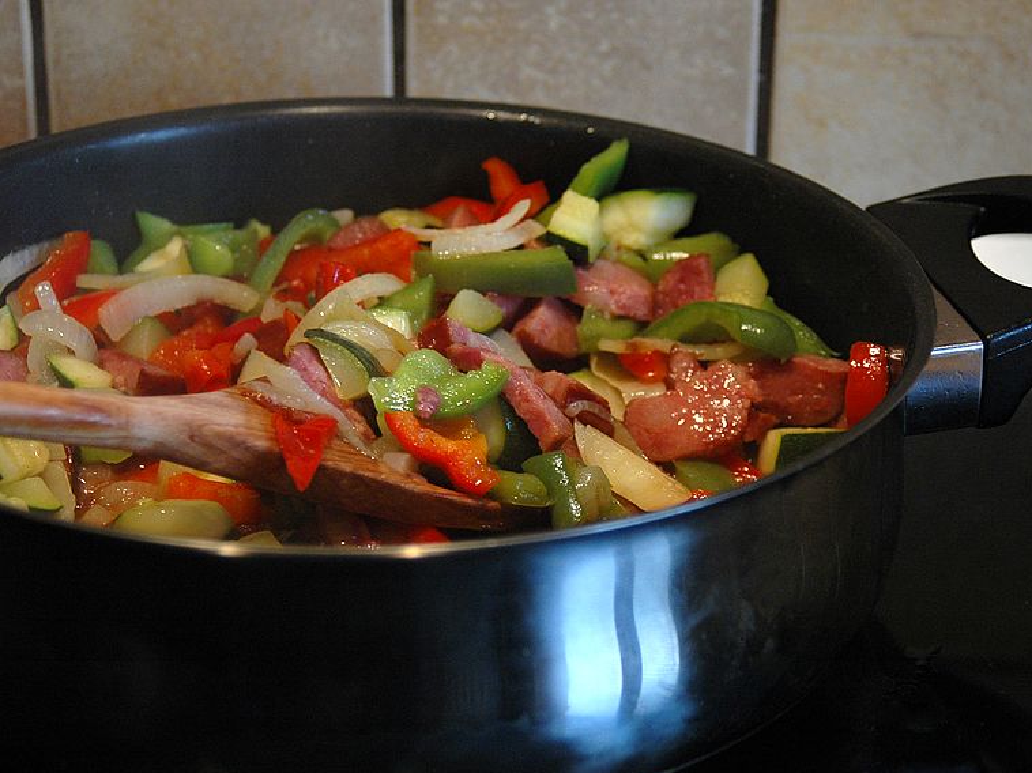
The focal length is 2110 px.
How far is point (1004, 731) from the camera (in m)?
0.460
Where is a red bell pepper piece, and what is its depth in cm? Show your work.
Location: (447, 449)
Edge pixels: (387, 413), (498, 481)
Span in the image = √((498 - 387)² + (481 - 413)²) = 130 px
Real span ≈ 2.9 cm
Distance from the camera = focal length × real span / span in the image = 2110 × 2.9 / 130 = 47.1 cm
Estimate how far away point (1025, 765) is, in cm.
45.1
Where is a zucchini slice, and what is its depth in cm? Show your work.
Location: (790, 445)
Edge pixels: (757, 459), (837, 428)
Span in the image = √((837 - 757)² + (459 - 428)²) = 86 px
Real span ≈ 2.0 cm
Distance from the camera = focal length × real span / span in the image = 2110 × 2.0 / 86 = 49.1 cm
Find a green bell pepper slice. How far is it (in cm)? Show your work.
Location: (503, 271)
Edge pixels: (413, 268), (573, 274)
Span in the image = √((573 - 413)² + (274 - 268)²) = 160 px
Real span ≈ 4.1 cm
Distance from the camera = focal length × real span / span in the image = 2110 × 4.1 / 160 = 54.1 cm
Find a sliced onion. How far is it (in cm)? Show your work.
Location: (172, 298)
Edge pixels: (100, 312), (251, 287)
Span in the image = √((251 - 100)² + (312 - 287)²) = 153 px
Real span ≈ 3.9 cm
Distance from the camera = focal length × real span / span in the image = 2110 × 3.9 / 153 = 53.8 cm
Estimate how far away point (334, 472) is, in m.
0.442
